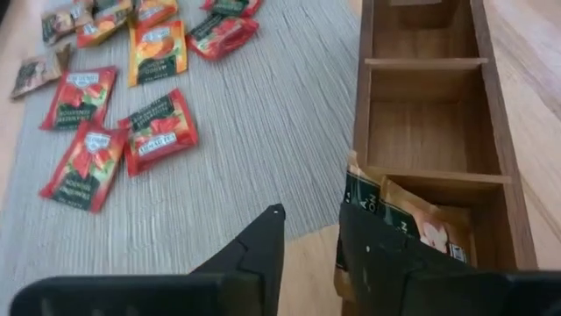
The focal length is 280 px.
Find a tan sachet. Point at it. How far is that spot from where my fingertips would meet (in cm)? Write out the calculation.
Where the fingertips would meet: at (309, 210), depth: about 11.0 cm
Tan sachet: at (44, 67), depth: about 32.2 cm
Forward = object depth - fingertip depth = 32.2 - 11.0 = 21.2 cm
Right of the fingertips: about -28.4 cm
Down from the fingertips: about -12.7 cm
Straight-line distance = sqrt(forward^2 + right^2 + down^2) = sqrt(21.2^2 + (-28.4)^2 + (-12.7)^2) = 37.6 cm
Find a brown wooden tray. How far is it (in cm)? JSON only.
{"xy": [433, 140], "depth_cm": 19.6}
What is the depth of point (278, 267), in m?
0.085
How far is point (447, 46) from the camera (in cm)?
22.3
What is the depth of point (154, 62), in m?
0.290
